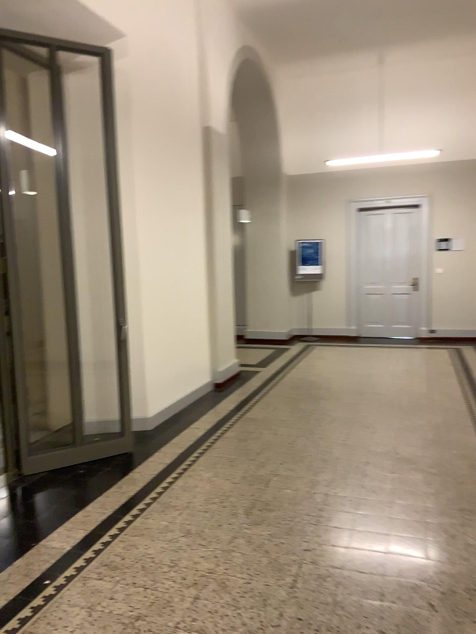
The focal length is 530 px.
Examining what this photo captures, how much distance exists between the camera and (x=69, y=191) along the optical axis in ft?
14.9

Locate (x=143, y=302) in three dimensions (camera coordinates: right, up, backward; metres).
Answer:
(-0.83, 0.07, -4.72)

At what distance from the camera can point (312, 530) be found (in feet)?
9.61

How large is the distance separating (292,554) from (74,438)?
2249 mm

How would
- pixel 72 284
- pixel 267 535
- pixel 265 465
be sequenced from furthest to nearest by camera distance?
pixel 72 284 > pixel 265 465 > pixel 267 535

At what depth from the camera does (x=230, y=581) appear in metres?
2.47

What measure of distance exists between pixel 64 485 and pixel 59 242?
171 cm

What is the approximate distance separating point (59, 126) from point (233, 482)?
2799 mm

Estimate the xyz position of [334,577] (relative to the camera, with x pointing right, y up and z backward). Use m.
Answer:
(0.46, -1.26, -2.49)

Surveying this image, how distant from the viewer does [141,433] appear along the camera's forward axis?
4598mm

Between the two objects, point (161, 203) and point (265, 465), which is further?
point (161, 203)

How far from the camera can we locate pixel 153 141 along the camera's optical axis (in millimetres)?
4824

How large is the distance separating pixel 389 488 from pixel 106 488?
187 cm

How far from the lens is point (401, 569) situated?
255 cm

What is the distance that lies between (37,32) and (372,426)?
4081mm

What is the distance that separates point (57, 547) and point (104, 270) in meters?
2.41

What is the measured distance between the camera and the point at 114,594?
7.90 feet

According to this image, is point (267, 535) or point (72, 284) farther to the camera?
point (72, 284)

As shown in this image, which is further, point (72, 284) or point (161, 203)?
point (161, 203)

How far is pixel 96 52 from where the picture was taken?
13.1 feet

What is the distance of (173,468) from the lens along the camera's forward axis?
3.86 meters

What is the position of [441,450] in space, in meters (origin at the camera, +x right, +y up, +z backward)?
(1.55, -1.07, -4.01)

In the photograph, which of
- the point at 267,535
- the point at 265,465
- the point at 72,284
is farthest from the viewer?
the point at 72,284
